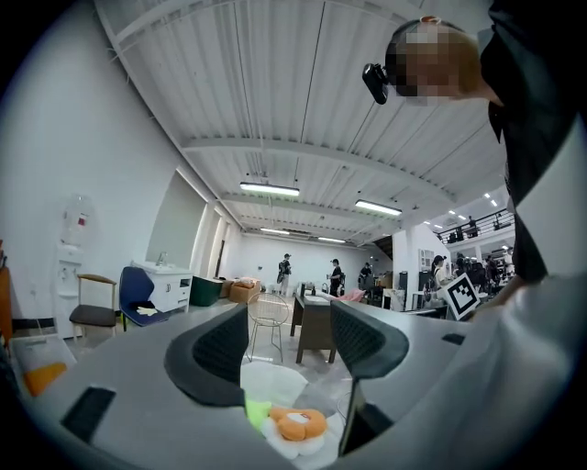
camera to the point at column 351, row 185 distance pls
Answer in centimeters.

approx. 261.0 centimeters

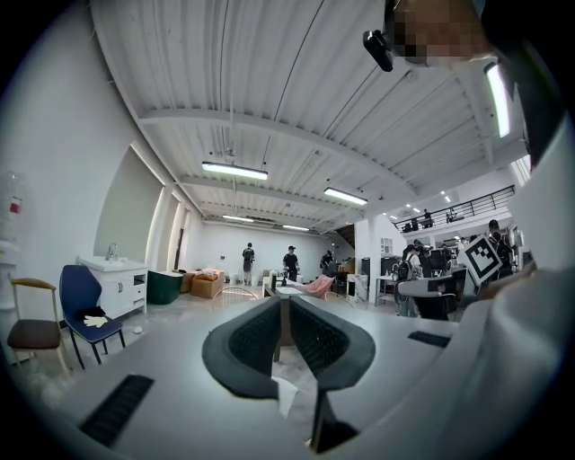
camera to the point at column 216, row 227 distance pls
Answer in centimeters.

approx. 488.4 centimeters

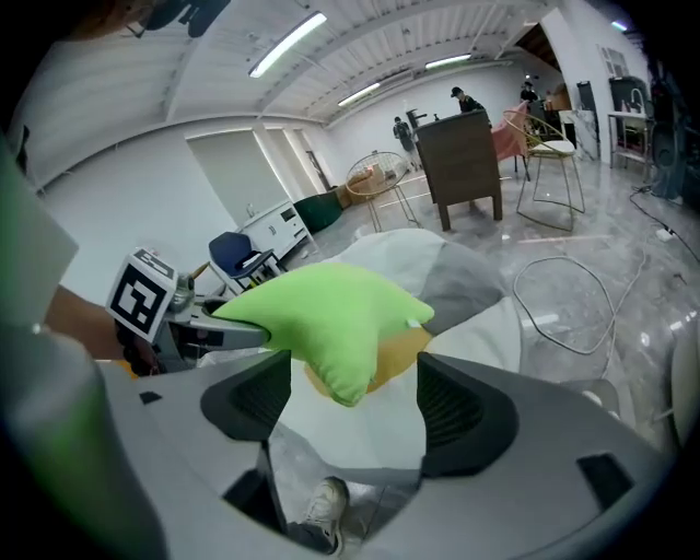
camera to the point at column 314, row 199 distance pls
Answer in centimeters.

approx. 265.6 centimeters

